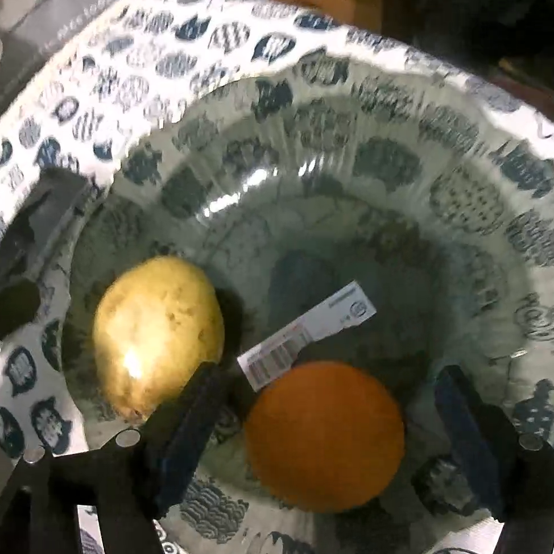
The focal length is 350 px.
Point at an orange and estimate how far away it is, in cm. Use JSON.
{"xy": [326, 436], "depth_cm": 11.4}
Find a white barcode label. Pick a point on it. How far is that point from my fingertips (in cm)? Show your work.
Where the fingertips would meet: at (330, 377), depth ≈ 12.9 cm
White barcode label: at (309, 334), depth ≈ 17.5 cm
Ahead = object depth - fingertip depth = 17.5 - 12.9 = 4.6 cm
Right of the fingertips ≈ -1.0 cm
Down from the fingertips ≈ -1.0 cm
Distance = √(ahead² + right² + down²) = √(4.6² + (-1.0)² + (-1.0)²) = 4.8 cm
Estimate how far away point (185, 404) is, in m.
0.09
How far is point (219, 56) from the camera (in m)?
0.24
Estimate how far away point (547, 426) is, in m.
0.13
